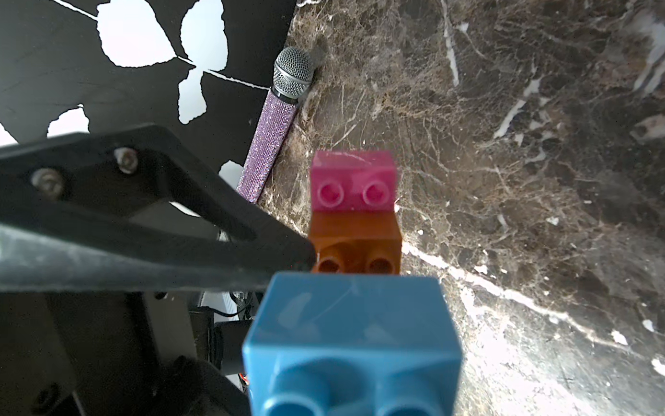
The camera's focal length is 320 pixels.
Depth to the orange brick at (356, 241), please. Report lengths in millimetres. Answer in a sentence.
The orange brick at (356, 241) lies at roughly 105 millimetres from the camera.
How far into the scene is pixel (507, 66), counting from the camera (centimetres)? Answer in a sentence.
From where the picture was taken, pixel (507, 66) is about 20.9 centimetres away.
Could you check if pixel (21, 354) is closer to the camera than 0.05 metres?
No.
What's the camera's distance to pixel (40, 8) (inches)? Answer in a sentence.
In camera coordinates, pixel (40, 8) has a depth of 17.0 inches.
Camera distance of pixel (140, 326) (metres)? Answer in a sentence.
Along the camera's viewing axis, pixel (140, 326) is 0.134 metres out.
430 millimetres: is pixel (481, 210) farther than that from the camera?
No.
